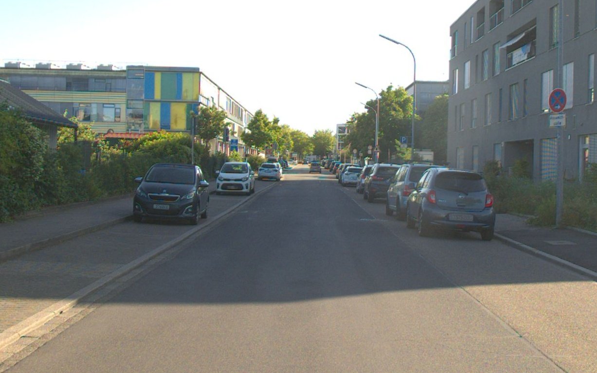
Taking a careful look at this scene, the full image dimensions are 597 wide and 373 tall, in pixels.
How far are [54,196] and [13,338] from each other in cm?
1434

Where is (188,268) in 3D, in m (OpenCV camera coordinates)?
(-1.60, 1.14, 11.57)

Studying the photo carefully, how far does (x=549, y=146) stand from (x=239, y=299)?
41436 mm

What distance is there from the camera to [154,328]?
7.35m

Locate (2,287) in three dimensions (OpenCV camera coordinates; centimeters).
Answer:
(-347, 113, 939)

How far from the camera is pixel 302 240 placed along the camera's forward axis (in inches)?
617

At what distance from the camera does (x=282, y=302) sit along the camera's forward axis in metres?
8.84

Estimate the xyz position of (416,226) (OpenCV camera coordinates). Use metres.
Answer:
(3.10, 1.00, 20.53)

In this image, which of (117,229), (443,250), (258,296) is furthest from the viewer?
(117,229)

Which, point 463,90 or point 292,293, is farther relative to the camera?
point 463,90

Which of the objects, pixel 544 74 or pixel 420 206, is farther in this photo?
pixel 544 74

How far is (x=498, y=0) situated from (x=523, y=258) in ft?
170

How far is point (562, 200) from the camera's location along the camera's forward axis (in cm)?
2402

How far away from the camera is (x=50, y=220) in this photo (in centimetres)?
1697

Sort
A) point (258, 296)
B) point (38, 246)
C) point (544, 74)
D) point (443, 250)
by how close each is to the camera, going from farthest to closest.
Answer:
point (544, 74) → point (443, 250) → point (38, 246) → point (258, 296)

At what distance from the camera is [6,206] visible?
54.6ft

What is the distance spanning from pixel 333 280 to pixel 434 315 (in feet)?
8.42

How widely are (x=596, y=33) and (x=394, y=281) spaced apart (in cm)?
3320

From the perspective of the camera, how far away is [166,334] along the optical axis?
715 cm

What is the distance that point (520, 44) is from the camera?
57269 mm

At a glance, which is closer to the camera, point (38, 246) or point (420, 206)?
point (38, 246)

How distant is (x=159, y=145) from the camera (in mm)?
40517

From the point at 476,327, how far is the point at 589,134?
35460mm
